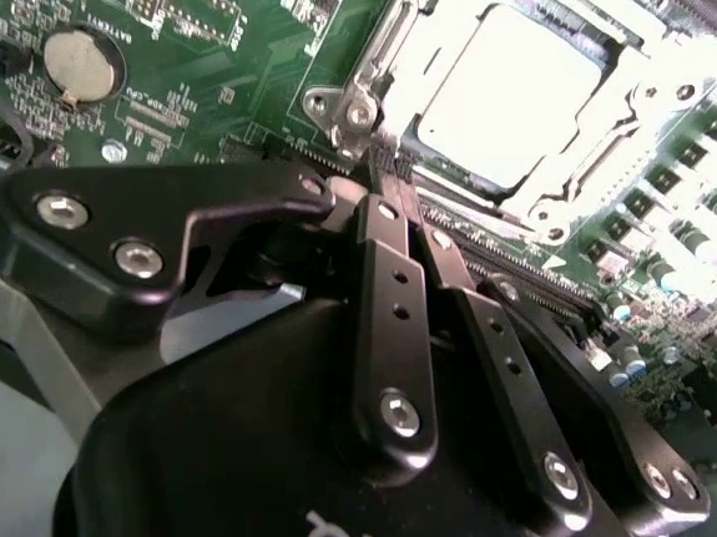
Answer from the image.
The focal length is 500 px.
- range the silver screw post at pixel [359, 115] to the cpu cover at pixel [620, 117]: 7.9 cm.
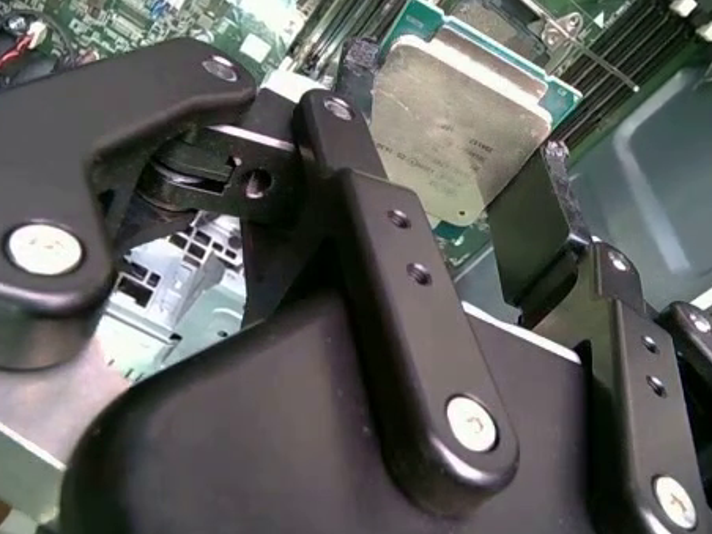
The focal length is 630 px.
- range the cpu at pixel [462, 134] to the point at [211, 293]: 22.8 cm.
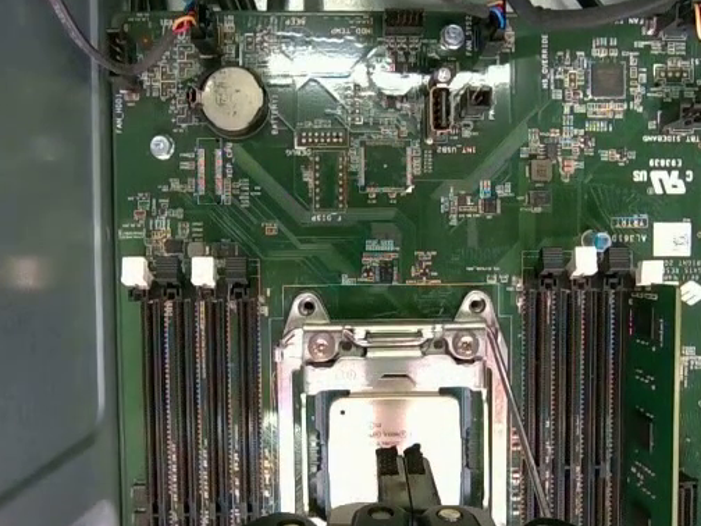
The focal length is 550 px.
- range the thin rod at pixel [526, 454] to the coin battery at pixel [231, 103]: 14.9 cm.
